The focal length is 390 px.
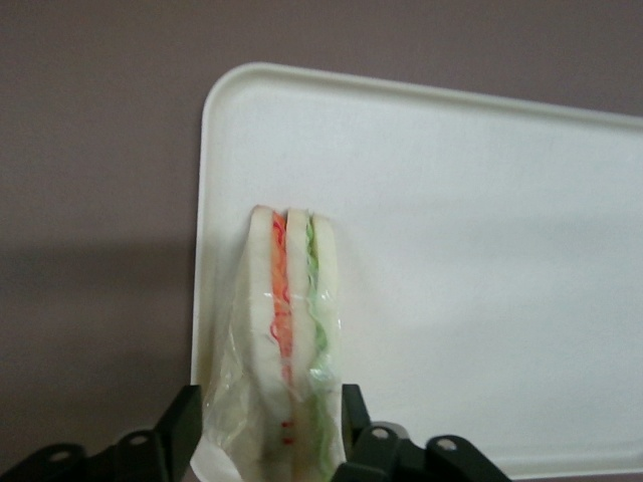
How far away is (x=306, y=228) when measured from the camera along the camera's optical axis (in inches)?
9.28

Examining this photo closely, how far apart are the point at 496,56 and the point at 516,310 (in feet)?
0.587

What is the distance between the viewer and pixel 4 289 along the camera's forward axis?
22.2 centimetres

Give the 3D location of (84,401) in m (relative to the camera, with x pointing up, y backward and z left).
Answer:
(-0.095, -0.236, 0.146)

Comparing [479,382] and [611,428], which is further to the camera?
[611,428]

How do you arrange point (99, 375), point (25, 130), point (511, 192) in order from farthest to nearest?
point (511, 192), point (99, 375), point (25, 130)

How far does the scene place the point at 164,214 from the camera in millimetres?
234

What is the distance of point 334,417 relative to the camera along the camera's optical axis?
0.177 m

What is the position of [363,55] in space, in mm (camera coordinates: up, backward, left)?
(121, -247, -25)

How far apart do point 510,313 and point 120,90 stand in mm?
295

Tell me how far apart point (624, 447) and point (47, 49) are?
0.487m

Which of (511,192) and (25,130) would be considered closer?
(25,130)

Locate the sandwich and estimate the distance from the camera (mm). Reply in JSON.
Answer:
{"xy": [286, 342], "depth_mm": 180}

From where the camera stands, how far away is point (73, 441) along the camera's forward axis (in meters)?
0.237

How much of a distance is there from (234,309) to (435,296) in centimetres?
14.4

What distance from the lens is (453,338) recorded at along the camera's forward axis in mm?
276

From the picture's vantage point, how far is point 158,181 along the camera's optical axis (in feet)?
0.760

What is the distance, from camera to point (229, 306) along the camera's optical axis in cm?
24.3
